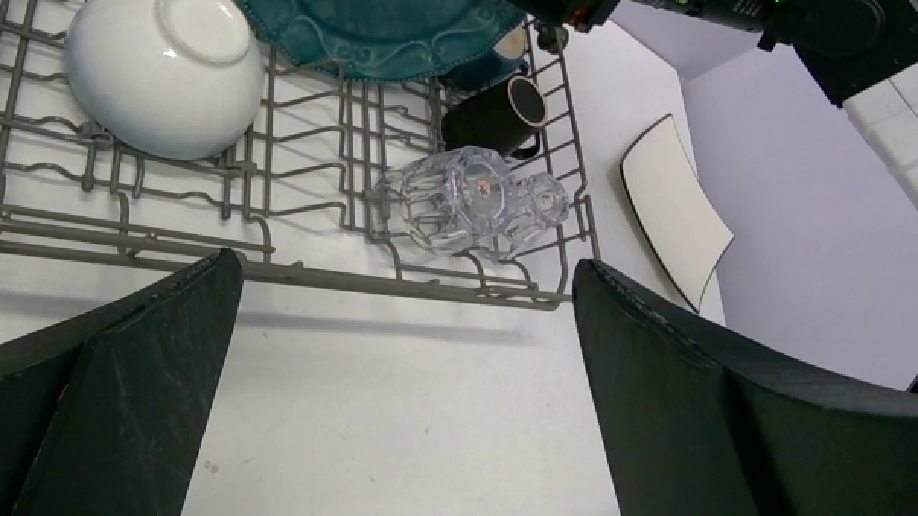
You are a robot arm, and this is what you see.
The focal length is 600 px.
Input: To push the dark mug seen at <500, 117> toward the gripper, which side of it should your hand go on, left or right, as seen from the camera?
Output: right
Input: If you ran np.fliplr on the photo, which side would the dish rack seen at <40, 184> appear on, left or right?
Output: right
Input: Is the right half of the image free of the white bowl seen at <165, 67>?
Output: yes
